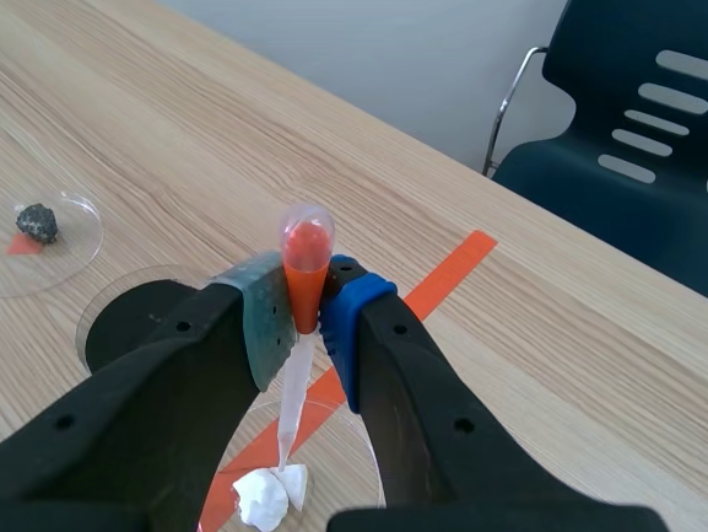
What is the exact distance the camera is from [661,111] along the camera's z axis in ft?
2.678

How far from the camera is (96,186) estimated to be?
0.364 meters

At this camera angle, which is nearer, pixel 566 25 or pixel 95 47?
pixel 95 47

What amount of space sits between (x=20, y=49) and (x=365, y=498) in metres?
0.542

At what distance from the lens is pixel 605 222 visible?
84.9 centimetres

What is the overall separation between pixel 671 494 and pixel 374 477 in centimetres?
15.7

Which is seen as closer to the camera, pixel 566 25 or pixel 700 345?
pixel 700 345

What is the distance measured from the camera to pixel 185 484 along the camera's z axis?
3.07 inches

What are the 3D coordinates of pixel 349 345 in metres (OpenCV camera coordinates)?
(-0.001, 0.016, 0.097)

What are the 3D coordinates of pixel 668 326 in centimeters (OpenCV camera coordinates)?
(21.1, 4.0, 32.0)

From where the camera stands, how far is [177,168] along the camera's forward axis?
0.384 meters

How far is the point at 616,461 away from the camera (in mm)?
259

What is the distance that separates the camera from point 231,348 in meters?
0.090

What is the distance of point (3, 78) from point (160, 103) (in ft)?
0.515

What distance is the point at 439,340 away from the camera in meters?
0.299

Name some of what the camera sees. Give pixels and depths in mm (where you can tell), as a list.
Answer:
- clear dropper [302, 266]
- white mineral [269, 498]: 221 mm

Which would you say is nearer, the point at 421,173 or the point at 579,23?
the point at 421,173

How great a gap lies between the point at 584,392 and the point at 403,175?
212 millimetres
